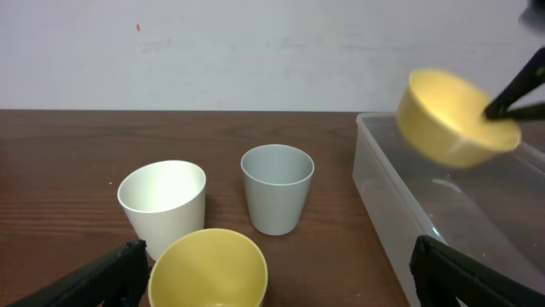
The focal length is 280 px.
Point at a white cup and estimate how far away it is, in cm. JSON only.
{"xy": [162, 191], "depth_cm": 29.3}
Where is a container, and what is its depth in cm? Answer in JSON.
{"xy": [475, 205], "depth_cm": 37.1}
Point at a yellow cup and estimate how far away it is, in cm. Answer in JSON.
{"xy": [209, 272], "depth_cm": 22.7}
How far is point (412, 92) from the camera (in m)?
0.276
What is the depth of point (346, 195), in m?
0.380
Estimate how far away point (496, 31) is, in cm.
53.1
